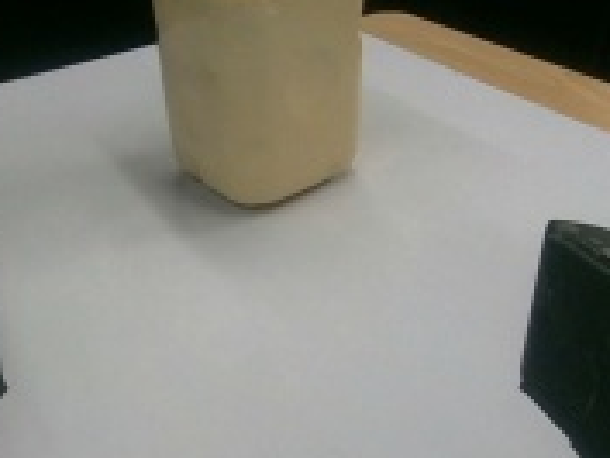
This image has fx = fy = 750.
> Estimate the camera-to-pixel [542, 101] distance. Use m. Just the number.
0.543
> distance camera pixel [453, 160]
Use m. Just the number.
0.435
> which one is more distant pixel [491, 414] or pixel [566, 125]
pixel [566, 125]
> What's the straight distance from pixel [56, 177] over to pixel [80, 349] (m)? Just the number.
0.159
